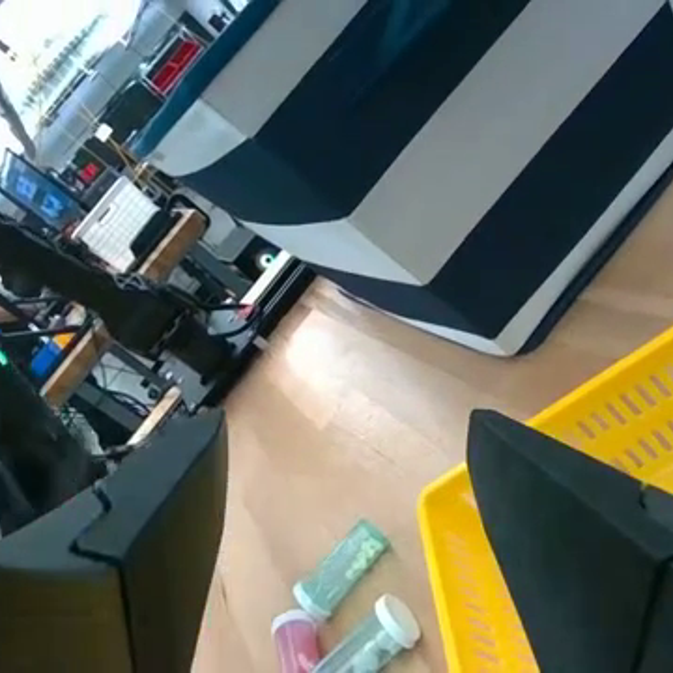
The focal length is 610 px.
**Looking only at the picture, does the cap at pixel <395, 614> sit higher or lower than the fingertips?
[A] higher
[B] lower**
[B] lower

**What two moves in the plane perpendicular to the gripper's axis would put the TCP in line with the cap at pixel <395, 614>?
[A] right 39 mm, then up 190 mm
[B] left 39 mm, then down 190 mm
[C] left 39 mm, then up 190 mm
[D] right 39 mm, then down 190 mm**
[D] right 39 mm, then down 190 mm

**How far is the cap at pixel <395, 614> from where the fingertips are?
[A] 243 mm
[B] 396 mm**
[A] 243 mm

